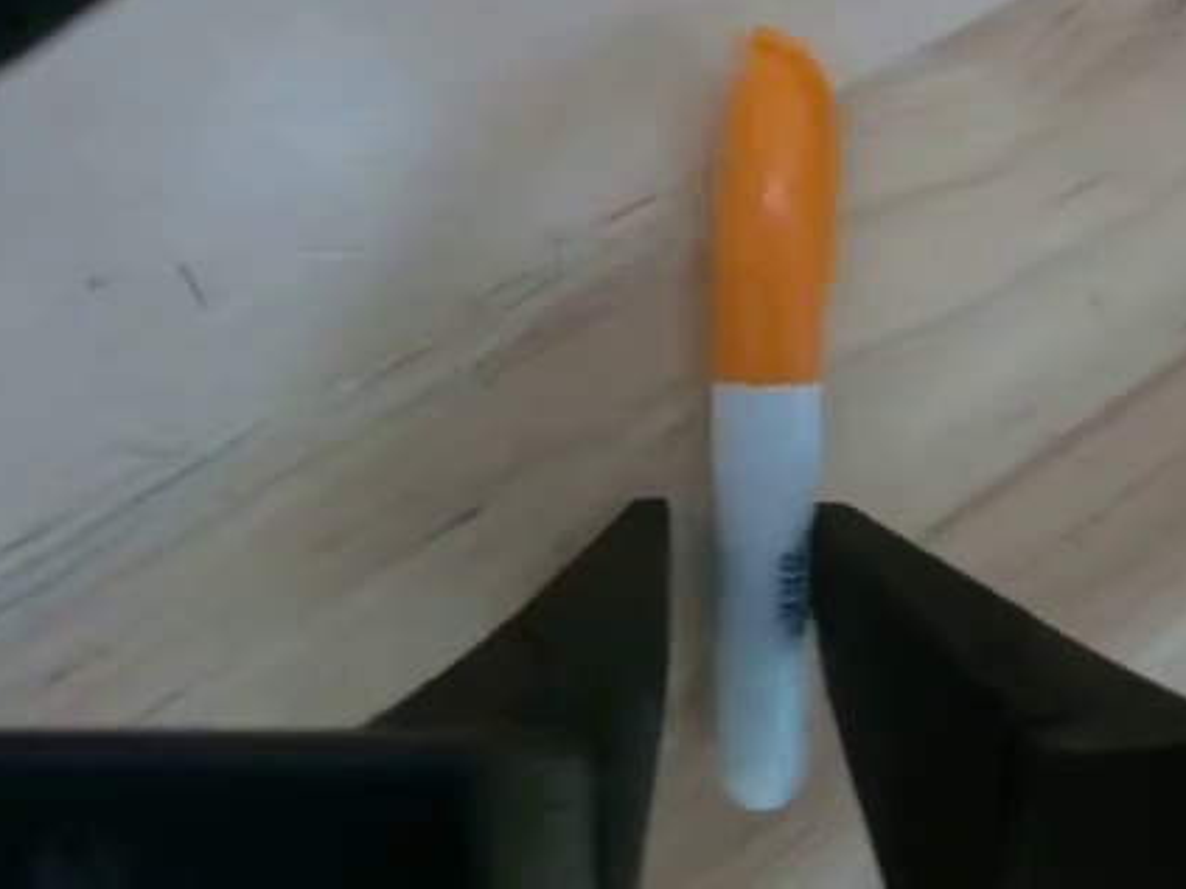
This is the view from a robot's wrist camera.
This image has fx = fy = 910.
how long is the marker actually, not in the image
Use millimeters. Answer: 73 mm.
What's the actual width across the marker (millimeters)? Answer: 10 mm, roughly.
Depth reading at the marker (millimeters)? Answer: The camera is 83 mm from the marker.
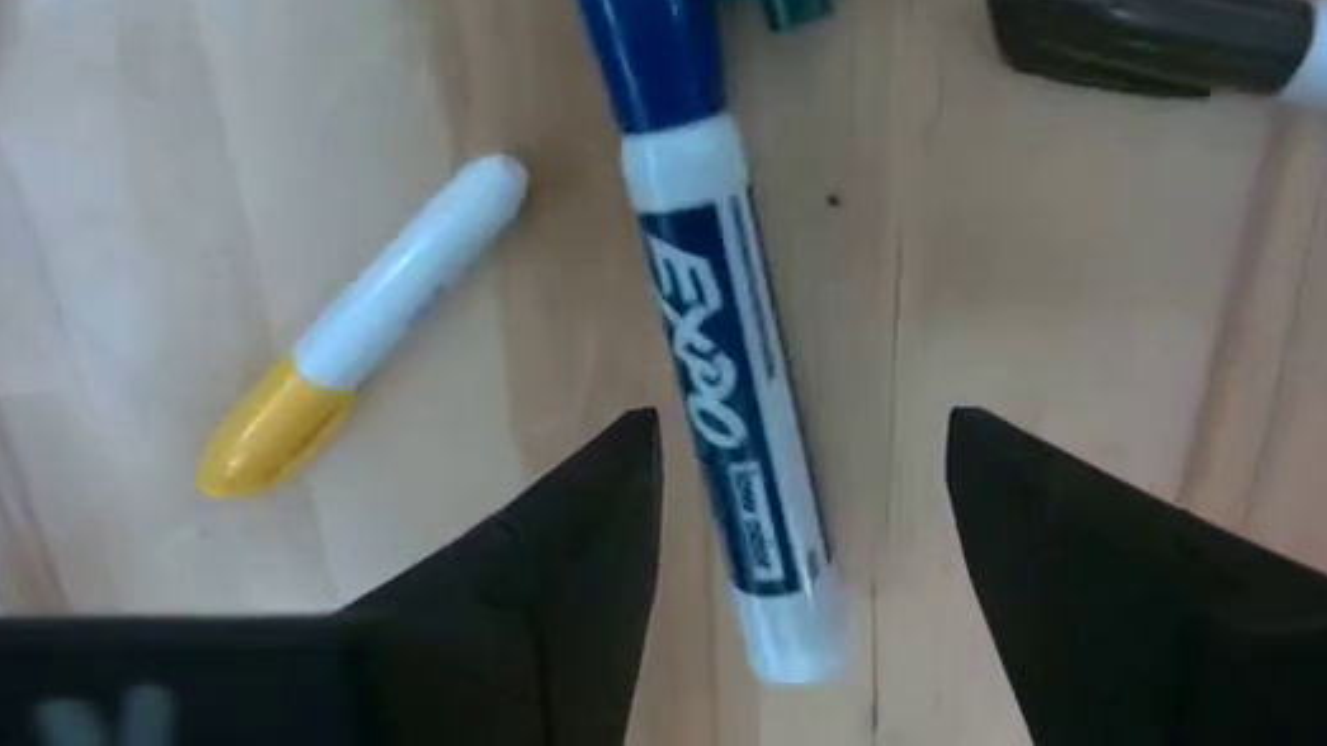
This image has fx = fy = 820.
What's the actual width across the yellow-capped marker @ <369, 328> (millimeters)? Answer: 13 mm, roughly.
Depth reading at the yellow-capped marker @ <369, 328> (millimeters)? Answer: The camera is 133 mm from the yellow-capped marker @ <369, 328>.
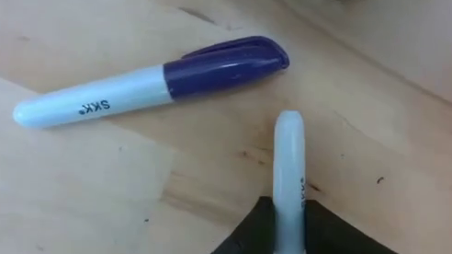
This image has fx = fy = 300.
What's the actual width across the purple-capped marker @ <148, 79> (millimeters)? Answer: 11 mm, roughly.
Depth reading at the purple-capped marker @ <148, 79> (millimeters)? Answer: The camera is 87 mm from the purple-capped marker @ <148, 79>.
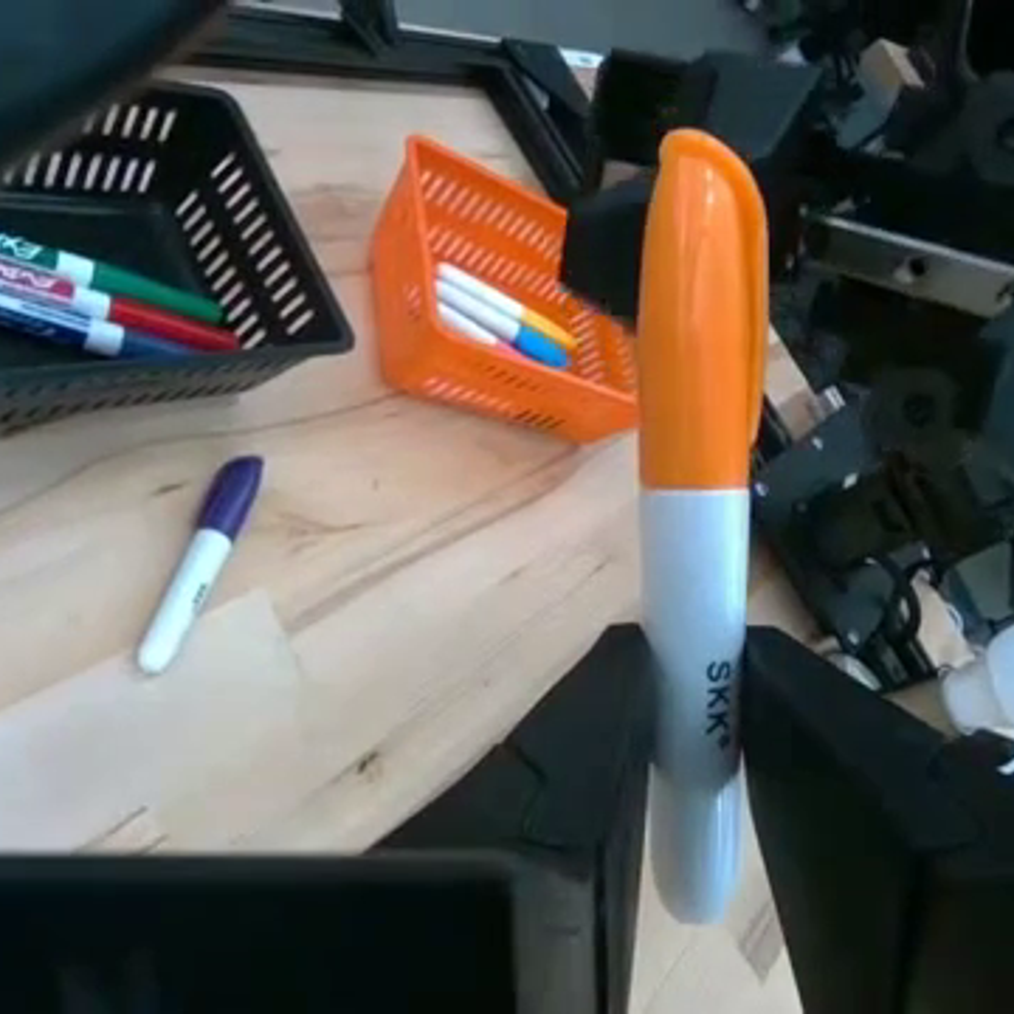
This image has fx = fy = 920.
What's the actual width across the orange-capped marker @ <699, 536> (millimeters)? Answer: 12 mm, roughly.
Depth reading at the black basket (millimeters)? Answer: The camera is 337 mm from the black basket.
